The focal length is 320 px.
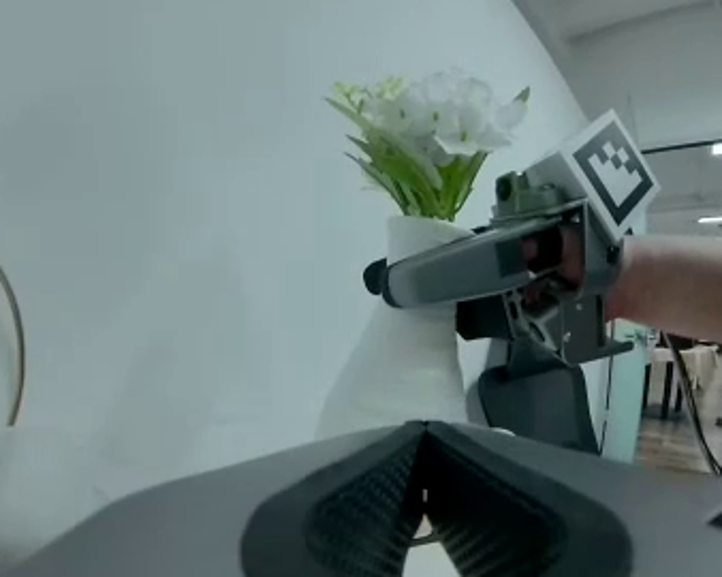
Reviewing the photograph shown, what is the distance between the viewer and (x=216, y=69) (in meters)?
0.409

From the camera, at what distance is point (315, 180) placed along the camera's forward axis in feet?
1.717

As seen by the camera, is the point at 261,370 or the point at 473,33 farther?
the point at 473,33

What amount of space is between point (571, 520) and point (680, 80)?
122.86 inches

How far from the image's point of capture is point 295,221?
1.666ft

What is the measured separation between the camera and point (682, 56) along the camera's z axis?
1340mm

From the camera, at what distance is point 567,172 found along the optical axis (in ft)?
0.538

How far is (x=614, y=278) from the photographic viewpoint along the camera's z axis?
0.541 feet

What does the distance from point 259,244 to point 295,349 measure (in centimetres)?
17.1

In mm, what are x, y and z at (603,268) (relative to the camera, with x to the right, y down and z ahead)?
(148, -10, 163)

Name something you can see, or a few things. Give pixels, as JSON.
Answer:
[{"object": "vase", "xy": [400, 360]}]

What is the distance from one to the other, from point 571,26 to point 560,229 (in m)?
2.859

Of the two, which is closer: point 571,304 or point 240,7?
point 571,304

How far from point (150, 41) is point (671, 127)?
2.902 meters

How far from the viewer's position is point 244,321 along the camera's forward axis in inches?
18.28

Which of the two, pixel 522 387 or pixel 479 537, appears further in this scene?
pixel 522 387

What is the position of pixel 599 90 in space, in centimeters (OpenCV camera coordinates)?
(184.3, -157.4, 183.8)

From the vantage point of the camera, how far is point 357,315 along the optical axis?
0.587m
